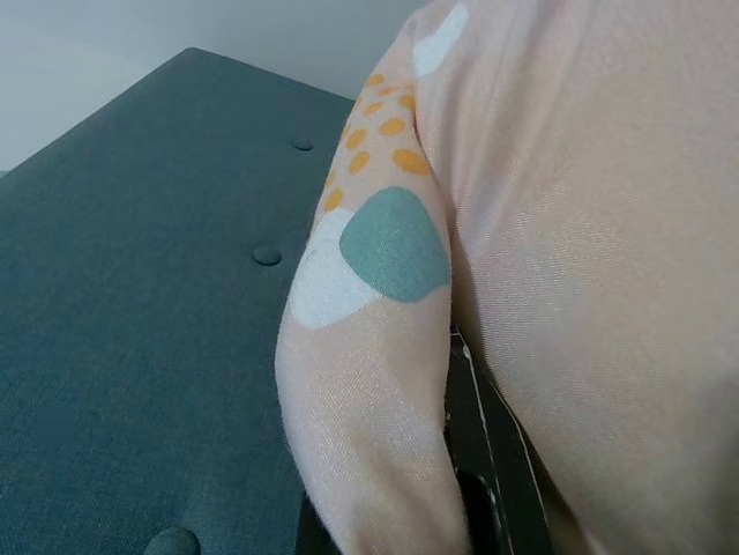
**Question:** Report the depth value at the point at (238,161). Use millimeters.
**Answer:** Approximately 485 millimeters.

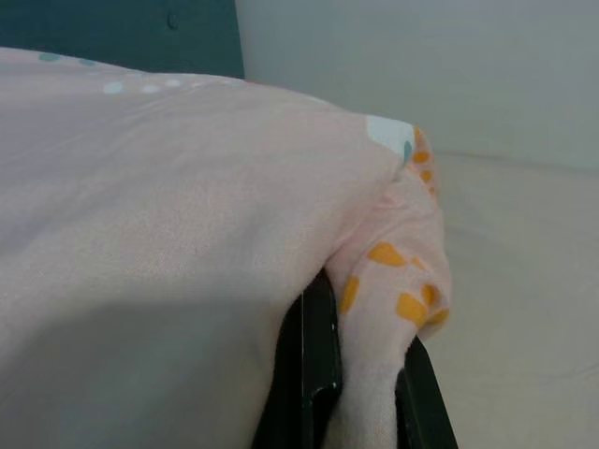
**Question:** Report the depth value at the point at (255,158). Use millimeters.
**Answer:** Approximately 98 millimeters.

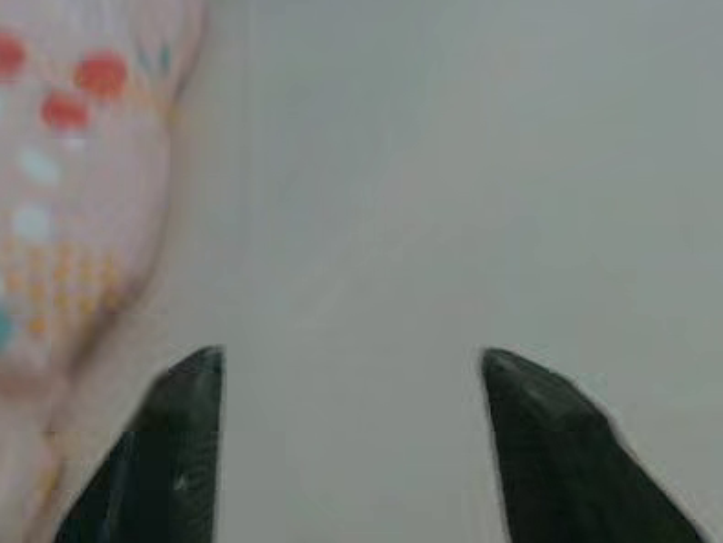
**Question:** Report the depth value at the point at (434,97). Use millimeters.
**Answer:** Approximately 405 millimeters.

